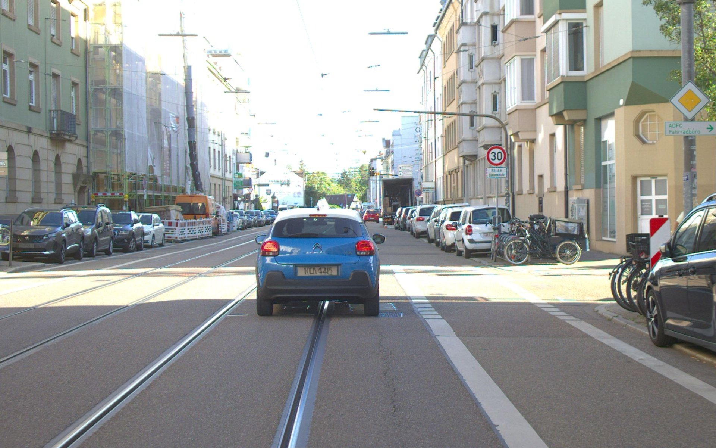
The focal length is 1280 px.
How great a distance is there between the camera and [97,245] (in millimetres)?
43372

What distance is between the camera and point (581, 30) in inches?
1545

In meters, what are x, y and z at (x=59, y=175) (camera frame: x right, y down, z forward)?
(-12.41, -1.83, 53.62)

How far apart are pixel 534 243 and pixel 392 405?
22.6 metres

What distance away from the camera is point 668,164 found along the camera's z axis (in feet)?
109

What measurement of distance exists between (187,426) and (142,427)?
0.36 meters

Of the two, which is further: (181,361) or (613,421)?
(181,361)

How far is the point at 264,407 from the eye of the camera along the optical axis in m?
9.78

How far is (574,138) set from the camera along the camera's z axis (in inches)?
1729

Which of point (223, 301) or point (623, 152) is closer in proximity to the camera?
point (223, 301)

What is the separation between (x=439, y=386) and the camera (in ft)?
35.6

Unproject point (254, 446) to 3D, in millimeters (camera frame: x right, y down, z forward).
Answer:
(-653, 1451, 8234)

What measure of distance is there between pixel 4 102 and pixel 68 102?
423 inches

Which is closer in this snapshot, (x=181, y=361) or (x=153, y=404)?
(x=153, y=404)

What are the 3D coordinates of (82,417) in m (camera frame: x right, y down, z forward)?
(-2.02, 1.46, 9.45)

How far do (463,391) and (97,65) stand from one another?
175 ft

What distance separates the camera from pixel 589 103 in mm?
39204

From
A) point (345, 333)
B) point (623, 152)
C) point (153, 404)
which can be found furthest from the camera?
point (623, 152)

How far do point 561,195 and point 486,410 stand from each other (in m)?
37.7

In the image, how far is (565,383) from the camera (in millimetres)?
11320

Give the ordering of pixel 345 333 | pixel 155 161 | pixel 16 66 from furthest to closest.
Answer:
pixel 155 161, pixel 16 66, pixel 345 333

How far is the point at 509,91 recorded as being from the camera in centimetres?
6152

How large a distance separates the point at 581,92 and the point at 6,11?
20.9 meters
